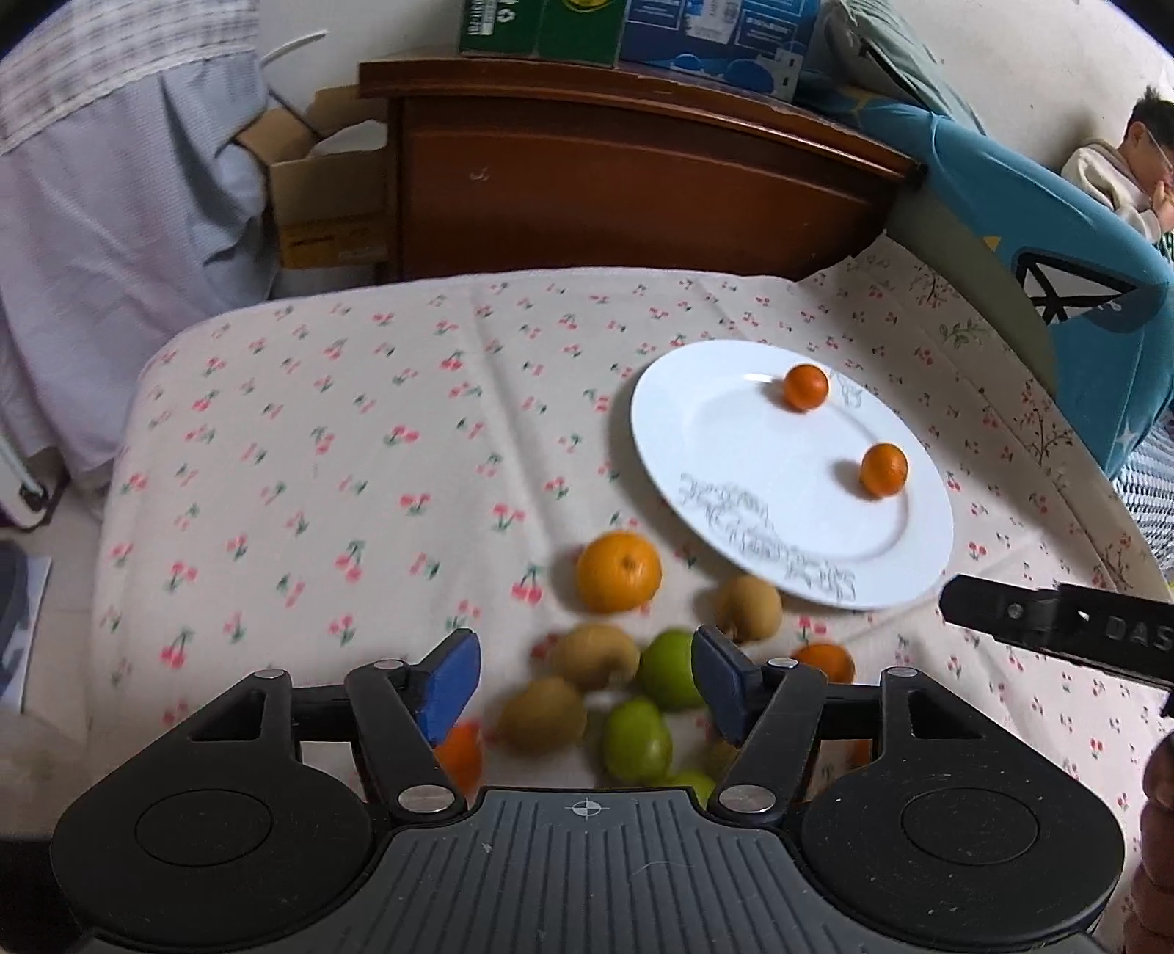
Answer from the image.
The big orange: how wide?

3.5 cm

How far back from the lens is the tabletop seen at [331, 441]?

25.7 cm

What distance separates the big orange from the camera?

20.8 cm

